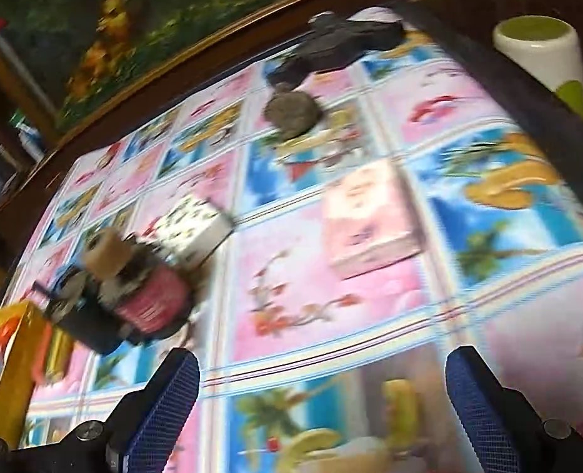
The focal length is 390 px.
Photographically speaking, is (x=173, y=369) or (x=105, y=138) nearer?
(x=173, y=369)

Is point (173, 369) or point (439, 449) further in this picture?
point (439, 449)

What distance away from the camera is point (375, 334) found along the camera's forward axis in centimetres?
21.7

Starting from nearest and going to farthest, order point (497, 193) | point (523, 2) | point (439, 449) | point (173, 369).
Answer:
point (173, 369) < point (439, 449) < point (497, 193) < point (523, 2)

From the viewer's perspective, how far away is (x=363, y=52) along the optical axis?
1.605ft

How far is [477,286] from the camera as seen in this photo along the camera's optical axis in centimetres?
20.1

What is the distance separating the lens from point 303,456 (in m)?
0.186

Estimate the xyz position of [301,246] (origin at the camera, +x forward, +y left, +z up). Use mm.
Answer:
(295, -8, -8)

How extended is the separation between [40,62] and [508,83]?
170.7cm

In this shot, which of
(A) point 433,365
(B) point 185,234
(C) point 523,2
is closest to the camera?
(A) point 433,365

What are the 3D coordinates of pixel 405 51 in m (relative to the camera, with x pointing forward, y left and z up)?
(0.441, -0.142, 0.241)

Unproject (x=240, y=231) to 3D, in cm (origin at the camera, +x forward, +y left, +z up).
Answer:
(34.4, 4.5, 0.4)

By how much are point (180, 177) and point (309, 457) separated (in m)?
0.384

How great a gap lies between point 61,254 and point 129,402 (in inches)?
21.79

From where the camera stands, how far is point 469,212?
237mm

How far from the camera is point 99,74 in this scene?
1.316 metres

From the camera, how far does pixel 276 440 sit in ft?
0.653

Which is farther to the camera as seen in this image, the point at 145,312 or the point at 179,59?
the point at 179,59

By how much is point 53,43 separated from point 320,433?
66.55 inches

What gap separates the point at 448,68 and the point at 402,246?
0.253 m

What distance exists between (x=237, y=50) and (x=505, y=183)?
1224 mm

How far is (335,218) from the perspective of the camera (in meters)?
0.265

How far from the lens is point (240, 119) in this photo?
0.516 metres
